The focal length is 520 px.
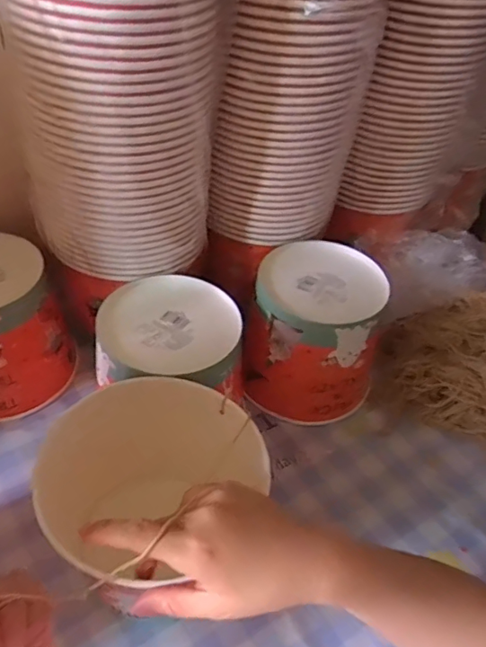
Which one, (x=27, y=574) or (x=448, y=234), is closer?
(x=27, y=574)

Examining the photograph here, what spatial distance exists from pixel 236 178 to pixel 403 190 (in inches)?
8.95

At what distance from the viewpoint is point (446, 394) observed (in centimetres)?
58.3

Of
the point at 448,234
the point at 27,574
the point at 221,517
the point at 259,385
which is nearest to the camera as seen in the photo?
the point at 221,517

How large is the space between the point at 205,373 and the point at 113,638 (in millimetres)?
225

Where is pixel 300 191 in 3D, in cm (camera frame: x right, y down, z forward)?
(5.7, -13.1, 54.0)

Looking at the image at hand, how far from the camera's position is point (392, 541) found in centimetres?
48.4

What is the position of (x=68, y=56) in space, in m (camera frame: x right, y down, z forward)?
(-0.121, -0.185, 0.369)

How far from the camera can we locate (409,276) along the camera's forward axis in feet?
2.190

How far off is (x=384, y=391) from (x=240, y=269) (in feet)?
0.699

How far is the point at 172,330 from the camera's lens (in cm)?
48.1

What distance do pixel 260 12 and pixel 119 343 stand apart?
0.942 feet

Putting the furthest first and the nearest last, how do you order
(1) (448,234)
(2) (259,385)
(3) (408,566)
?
(1) (448,234)
(2) (259,385)
(3) (408,566)

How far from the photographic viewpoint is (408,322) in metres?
0.625

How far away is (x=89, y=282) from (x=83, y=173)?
12.9 centimetres

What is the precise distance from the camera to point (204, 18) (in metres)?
0.389

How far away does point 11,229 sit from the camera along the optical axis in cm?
54.7

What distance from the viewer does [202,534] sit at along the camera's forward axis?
0.282 meters

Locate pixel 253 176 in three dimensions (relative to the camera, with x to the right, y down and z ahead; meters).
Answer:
(0.010, -0.144, 0.529)

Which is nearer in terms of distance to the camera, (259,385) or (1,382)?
(1,382)

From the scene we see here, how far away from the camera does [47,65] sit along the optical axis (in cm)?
37.4

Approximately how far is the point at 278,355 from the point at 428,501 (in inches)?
8.24
